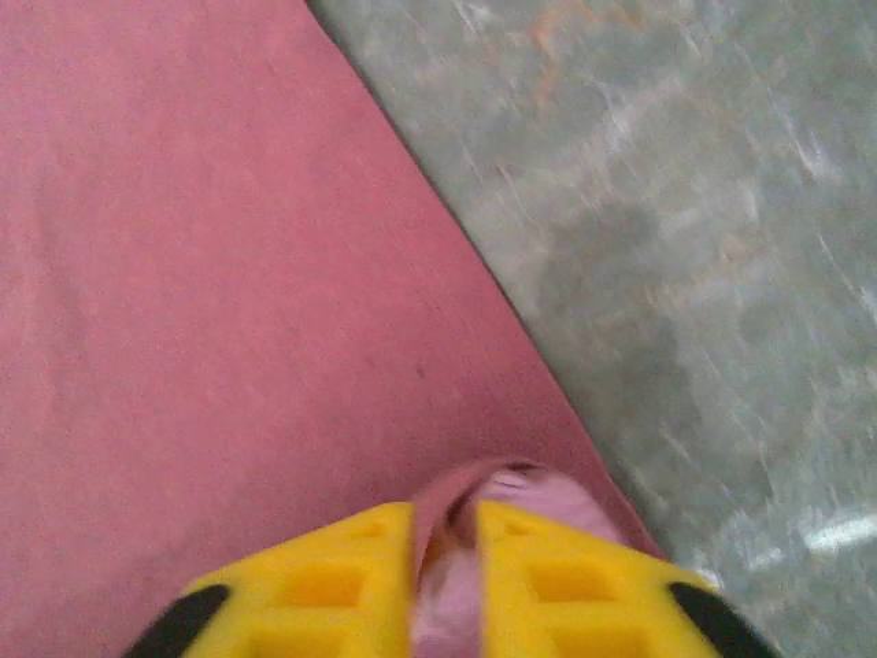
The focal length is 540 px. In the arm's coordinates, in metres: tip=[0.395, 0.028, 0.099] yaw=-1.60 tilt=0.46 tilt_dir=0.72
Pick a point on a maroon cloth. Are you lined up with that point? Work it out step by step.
Maroon cloth: pixel (256, 335)
Where the gripper would land: (527, 406)
Offset right in the image ≈ -0.099 m
Offset up in the image ≈ 0.019 m
Image right, in the arm's axes = (cos(yaw), sin(yaw)) = (cos(-1.60), sin(-1.60)) = (-0.029, -1.000)
Image up, in the arm's axes = (-sin(yaw), cos(yaw)) = (1.000, -0.029)
Move = offset right * image right + offset up * image up = -0.099 * (-0.029, -1.000) + 0.019 * (1.000, -0.029) = (0.022, 0.098) m
New position = tip + move = (0.395, 0.028) + (0.022, 0.098) = (0.417, 0.126) m
Distance to move = sqrt(0.022^2 + 0.098^2) = 0.100 m
Lined up (within 0.02 m)? 0.100 >= 0.02, so no
